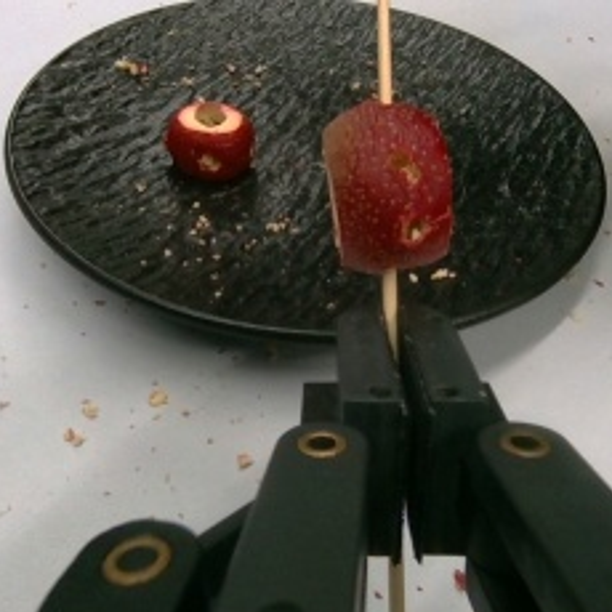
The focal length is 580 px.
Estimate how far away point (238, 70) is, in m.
0.248
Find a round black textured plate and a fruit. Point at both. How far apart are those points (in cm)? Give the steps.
Round black textured plate: pixel (214, 251), depth ≈ 17.3 cm
Fruit: pixel (381, 139), depth ≈ 8.1 cm
Gap in the image plane ≈ 4.2 cm
Depth gap = 17.3 − 8.1 = 9.2 cm
Total distance = √(gap in the image plane² + depth gap²) = √(4.2² + 9.2²) = 10.1 cm
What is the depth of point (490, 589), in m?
0.070
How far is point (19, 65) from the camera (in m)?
0.256
